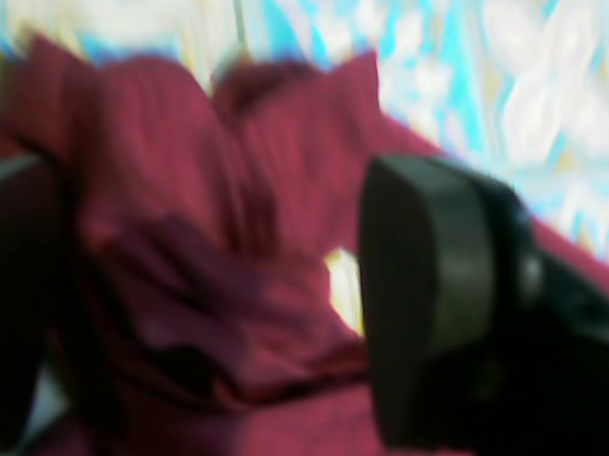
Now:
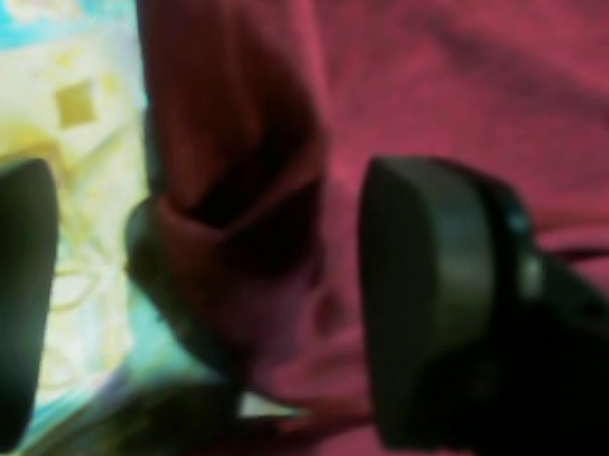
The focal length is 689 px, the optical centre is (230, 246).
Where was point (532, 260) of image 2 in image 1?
on the gripper
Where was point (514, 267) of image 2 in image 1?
on the gripper
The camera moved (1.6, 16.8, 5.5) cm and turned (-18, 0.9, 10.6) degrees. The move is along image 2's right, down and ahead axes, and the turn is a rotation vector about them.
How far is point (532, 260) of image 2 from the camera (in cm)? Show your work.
In image 1: it moves with the camera, so can't triangulate
Depth: about 8.0 cm
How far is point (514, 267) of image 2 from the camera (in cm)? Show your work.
In image 1: it moves with the camera, so can't triangulate
Depth: about 8.0 cm
